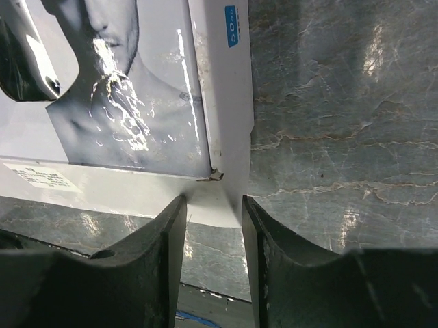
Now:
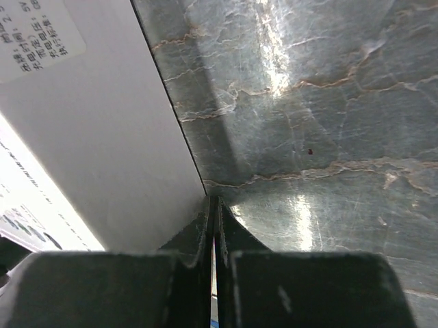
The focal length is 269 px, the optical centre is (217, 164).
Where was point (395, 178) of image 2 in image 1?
[369, 192]
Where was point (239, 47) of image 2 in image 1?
[290, 112]
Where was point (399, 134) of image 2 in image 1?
[374, 169]
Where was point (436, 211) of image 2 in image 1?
[389, 212]
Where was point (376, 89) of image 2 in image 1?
[365, 144]
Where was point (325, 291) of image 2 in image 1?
on the gripper
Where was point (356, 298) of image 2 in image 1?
on the gripper
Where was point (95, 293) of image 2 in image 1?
on the gripper
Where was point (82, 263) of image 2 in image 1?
on the gripper
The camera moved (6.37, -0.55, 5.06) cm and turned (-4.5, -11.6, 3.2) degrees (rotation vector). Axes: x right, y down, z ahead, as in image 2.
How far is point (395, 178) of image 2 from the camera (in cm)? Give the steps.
Same point in image 1: (369, 192)
Lens distortion: small
Without the rotation = (369, 192) rotated by (4.5, 11.6, -3.2) degrees = (451, 162)
Parallax in x = 451 - 395 = 56 px
Pixels from centre = 451 - 217 = 234 px
Depth = (focal length * move right - pixels from centre * move ahead) / parallax = (269 * 6.37 - 234 * 5.06) / 56 = (1713.53 - 1184.04) / 56 = 529.49 / 56 = 9.5 cm
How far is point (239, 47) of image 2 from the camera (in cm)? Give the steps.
Same point in image 1: (290, 112)
Lens distortion: small
Without the rotation = (290, 112) rotated by (4.5, 11.6, -3.2) degrees = (351, 78)
Parallax in x = 351 - 239 = 112 px
Pixels from centre = 351 - 217 = 134 px
Depth = (focal length * move right - pixels from centre * move ahead) / parallax = (269 * 6.37 - 134 * 5.06) / 112 = (1713.53 - 678.04) / 112 = 1035.49 / 112 = 9.2 cm
